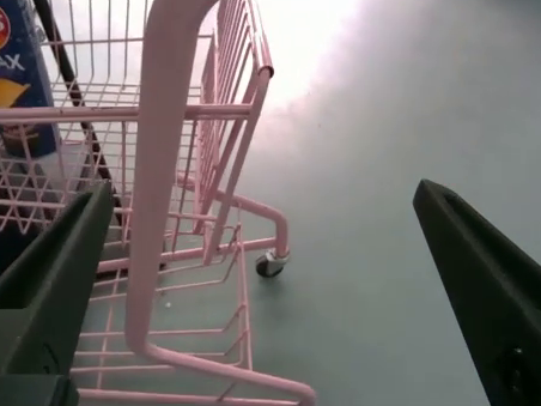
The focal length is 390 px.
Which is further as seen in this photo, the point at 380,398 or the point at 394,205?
the point at 394,205

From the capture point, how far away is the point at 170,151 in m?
0.257

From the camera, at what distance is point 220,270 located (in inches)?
38.45

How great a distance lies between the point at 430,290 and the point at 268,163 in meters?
0.614

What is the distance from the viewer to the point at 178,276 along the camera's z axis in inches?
37.58

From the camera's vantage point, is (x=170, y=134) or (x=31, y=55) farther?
(x=31, y=55)

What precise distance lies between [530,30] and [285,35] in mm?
1233

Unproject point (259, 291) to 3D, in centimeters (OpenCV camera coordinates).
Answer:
(-3.1, 22.6, 100.5)

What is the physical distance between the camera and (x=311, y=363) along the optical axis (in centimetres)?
90.1

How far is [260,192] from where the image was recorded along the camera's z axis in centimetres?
123.3

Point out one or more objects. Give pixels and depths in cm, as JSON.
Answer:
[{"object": "grey floor", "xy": [425, 135], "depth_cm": 148.5}]

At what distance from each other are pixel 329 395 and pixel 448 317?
0.353 m

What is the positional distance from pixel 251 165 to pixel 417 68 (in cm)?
98.8

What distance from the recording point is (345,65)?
1795 mm

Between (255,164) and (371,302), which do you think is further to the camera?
(255,164)

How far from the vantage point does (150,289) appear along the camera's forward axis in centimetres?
38.8

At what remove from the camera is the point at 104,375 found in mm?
725

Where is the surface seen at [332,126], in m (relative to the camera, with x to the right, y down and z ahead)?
(0.223, -0.283, 1.479)
